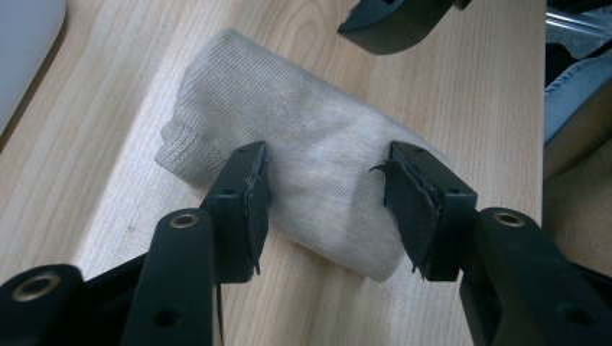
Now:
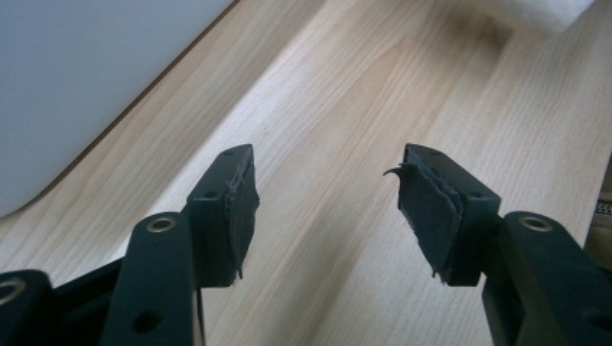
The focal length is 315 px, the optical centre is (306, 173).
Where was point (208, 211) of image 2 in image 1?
on the gripper
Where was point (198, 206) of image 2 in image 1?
on the gripper
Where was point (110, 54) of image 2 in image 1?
out of view
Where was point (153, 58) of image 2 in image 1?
out of view
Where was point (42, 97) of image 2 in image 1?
out of view
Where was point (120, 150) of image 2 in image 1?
out of view
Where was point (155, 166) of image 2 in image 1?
out of view
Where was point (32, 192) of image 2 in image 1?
out of view
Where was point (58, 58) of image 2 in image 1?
out of view
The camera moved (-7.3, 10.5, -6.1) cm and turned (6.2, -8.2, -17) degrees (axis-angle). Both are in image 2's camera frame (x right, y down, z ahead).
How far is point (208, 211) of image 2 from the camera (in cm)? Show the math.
Same point in image 1: it moves with the camera, so can't triangulate
Estimated depth ≈ 7.0 cm
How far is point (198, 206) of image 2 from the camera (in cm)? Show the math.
Same point in image 1: it moves with the camera, so can't triangulate
Estimated depth ≈ 6.9 cm
